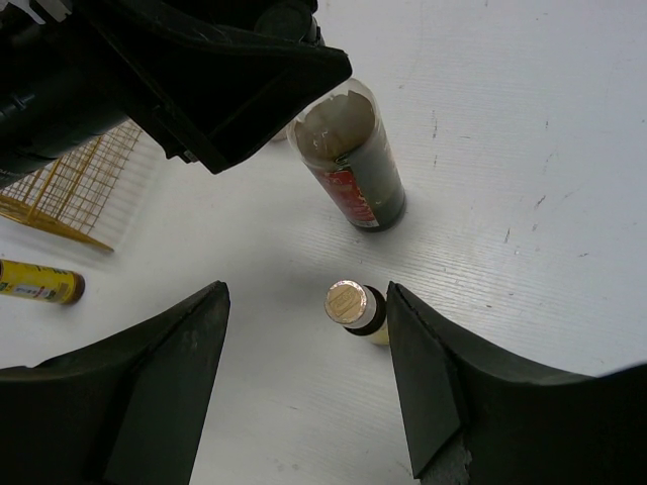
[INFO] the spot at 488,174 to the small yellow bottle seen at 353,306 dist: 233 millimeters.
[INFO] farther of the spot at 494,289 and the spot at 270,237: The spot at 270,237.
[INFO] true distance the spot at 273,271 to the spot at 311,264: 45 millimeters.
